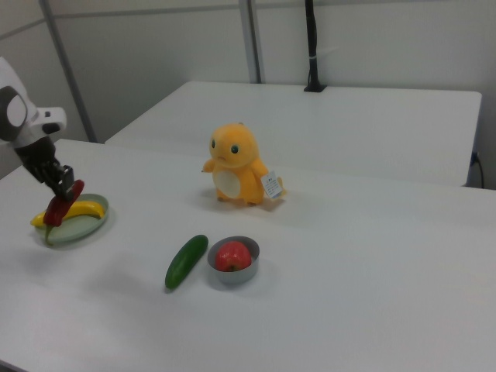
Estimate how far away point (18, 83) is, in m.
0.909
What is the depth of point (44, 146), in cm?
99.0
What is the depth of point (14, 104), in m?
0.858
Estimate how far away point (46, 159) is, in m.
1.002
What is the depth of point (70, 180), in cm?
106.2
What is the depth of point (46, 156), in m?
0.999
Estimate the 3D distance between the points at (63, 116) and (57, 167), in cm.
11.7
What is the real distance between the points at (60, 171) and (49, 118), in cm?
12.4
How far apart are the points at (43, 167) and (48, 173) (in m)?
0.019
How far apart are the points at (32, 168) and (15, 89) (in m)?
0.229
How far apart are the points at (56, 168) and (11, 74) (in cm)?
22.1
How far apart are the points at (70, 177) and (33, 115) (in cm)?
16.1
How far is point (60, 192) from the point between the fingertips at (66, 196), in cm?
1.7
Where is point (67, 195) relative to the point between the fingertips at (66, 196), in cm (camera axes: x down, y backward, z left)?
-0.2, 2.5, -1.1
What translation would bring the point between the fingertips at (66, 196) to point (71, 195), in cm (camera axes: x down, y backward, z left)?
-0.2, 2.0, -2.0
